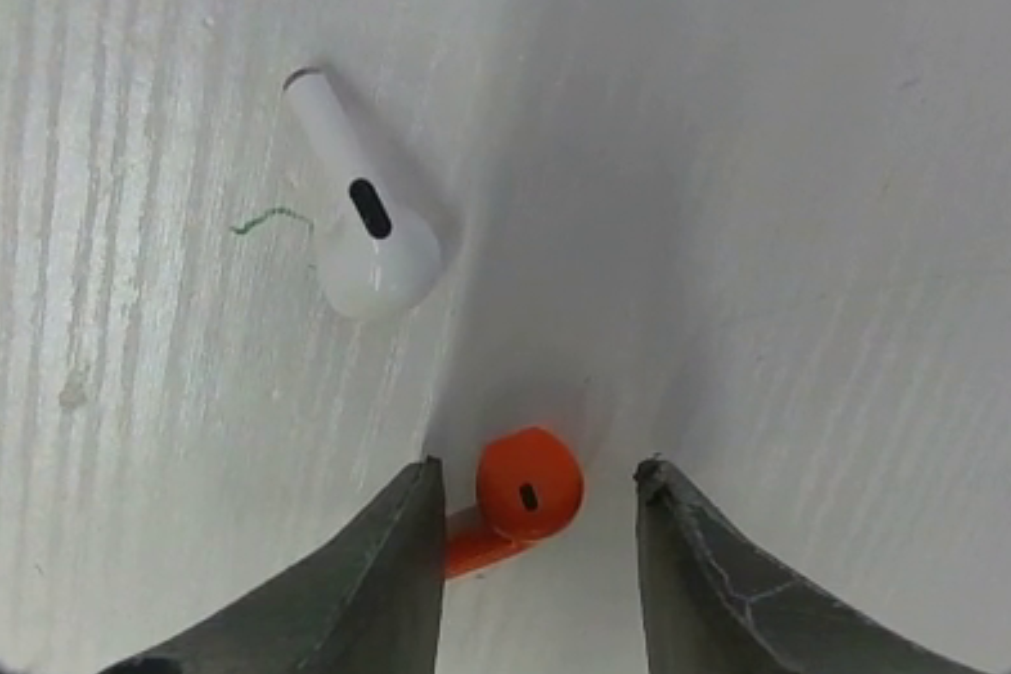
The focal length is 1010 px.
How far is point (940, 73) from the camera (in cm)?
13.7
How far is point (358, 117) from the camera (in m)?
0.13
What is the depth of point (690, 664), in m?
0.09
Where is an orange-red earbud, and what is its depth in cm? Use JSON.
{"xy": [528, 484], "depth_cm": 14.9}
